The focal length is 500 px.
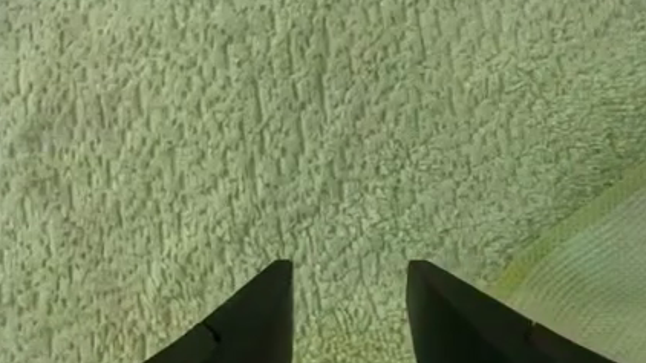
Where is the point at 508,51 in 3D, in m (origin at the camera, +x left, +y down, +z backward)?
(-0.060, -0.042, -0.161)

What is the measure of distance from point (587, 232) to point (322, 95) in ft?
0.306

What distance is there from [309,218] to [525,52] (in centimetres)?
8.7

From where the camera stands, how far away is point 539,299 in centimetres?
15.2

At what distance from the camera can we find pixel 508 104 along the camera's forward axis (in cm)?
15.9

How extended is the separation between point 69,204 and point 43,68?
4.5cm

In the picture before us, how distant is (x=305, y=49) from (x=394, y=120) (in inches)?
1.42

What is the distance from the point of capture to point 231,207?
15.3cm

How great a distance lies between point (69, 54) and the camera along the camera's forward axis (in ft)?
0.517

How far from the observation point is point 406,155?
15.7 centimetres

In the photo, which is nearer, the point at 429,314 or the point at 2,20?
the point at 429,314

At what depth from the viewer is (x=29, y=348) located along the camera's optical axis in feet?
0.481

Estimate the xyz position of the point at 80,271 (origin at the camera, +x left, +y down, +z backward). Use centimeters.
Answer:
(7.5, 2.8, -15.0)

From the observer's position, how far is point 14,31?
15.8 centimetres

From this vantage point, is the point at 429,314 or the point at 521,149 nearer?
the point at 429,314

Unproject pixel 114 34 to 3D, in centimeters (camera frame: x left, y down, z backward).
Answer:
(6.7, -4.7, -15.9)

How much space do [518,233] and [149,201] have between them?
0.115m

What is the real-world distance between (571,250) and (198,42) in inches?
5.30

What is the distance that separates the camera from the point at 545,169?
15.7 centimetres

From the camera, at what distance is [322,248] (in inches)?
6.00
